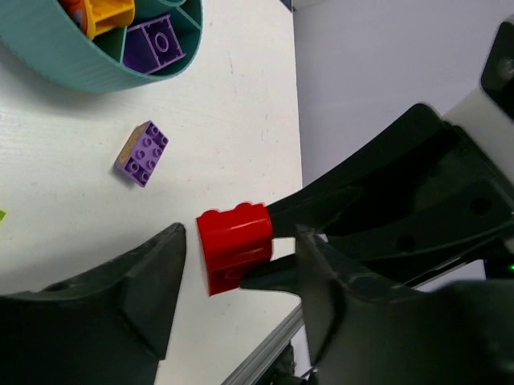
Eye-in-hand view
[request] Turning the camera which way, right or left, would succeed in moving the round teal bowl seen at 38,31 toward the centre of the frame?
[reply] Left.
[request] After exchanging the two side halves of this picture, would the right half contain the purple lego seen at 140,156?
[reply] Yes.
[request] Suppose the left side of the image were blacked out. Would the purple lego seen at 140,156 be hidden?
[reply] Yes.
